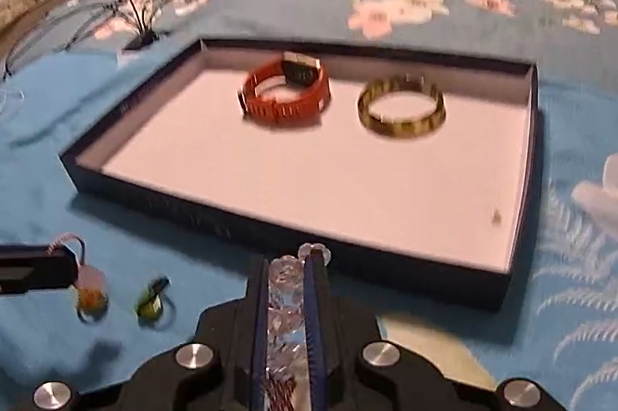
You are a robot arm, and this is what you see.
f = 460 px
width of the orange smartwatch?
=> I'd estimate 7 cm.
